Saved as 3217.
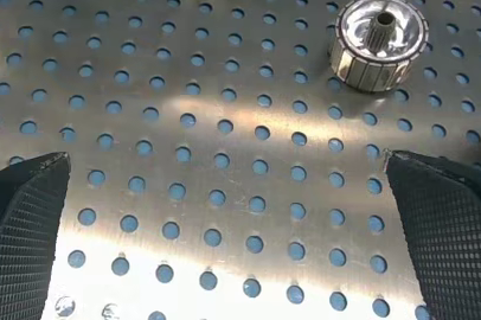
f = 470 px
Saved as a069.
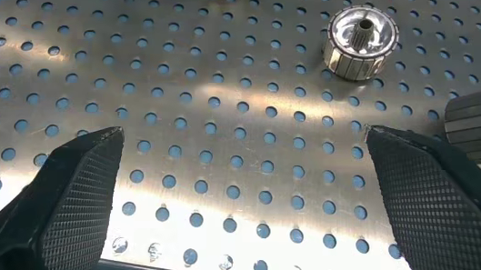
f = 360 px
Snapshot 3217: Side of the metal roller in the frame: right.
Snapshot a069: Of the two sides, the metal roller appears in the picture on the right.
